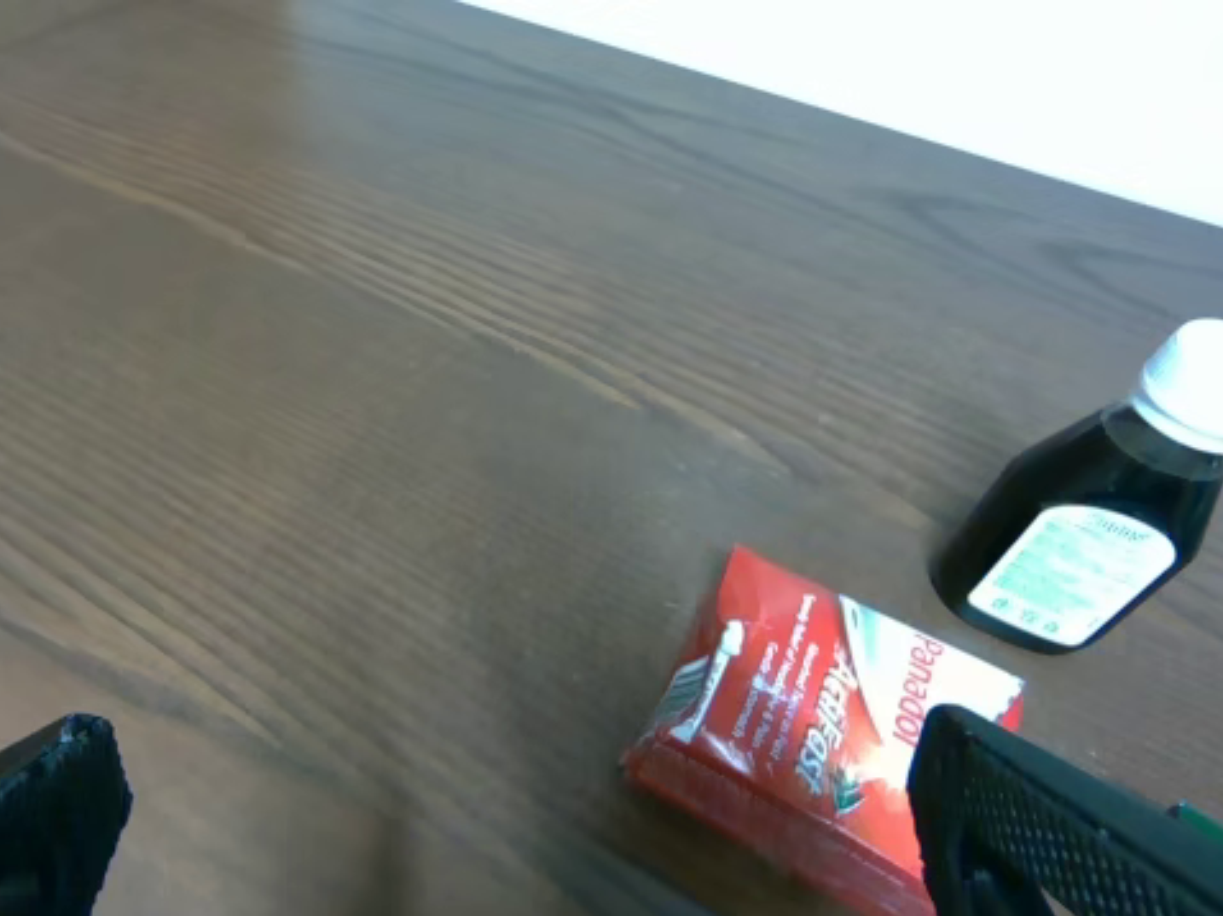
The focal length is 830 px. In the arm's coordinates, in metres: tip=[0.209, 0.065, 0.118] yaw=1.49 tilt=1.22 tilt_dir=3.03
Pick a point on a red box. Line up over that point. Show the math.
Red box: pixel (779, 743)
Where the gripper would land: below the image
Offset right in the image ≈ 0.082 m
Offset up in the image ≈ 0.052 m
Image right, in the arm's axes = (cos(yaw), sin(yaw)) = (cos(1.49), sin(1.49)) = (0.081, 0.997)
Image up, in the arm's axes = (-sin(yaw), cos(yaw)) = (-0.997, 0.081)
Move = offset right × image right + offset up × image up = 0.082 × (0.081, 0.997) + 0.052 × (-0.997, 0.081) = (-0.045, 0.086) m
Goal = tip + move = (0.209, 0.065) + (-0.045, 0.086) = (0.164, 0.151) m
Distance to move = √((-0.045)² + 0.086²) = 0.097 m
Already lined up (within 0.02 m)? 0.097 ≥ 0.02, so no
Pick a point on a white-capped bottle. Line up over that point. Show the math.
White-capped bottle: pixel (1086, 525)
Where the gripper would land: below the image
Offset right in the image ≈ 0.175 m
Offset up in the image ≈ 0.107 m
Image right, in the arm's axes = (cos(yaw), sin(yaw)) = (cos(1.49), sin(1.49)) = (0.081, 0.997)
Image up, in the arm's axes = (-sin(yaw), cos(yaw)) = (-0.997, 0.081)
Move = offset right × image right + offset up × image up = 0.175 × (0.081, 0.997) + 0.107 × (-0.997, 0.081) = (-0.093, 0.183) m
Goal = tip + move = (0.209, 0.065) + (-0.093, 0.183) = (0.116, 0.248) m
Distance to move = √((-0.093)² + 0.183²) = 0.205 m
Already lined up (within 0.02 m)? 0.205 ≥ 0.02, so no
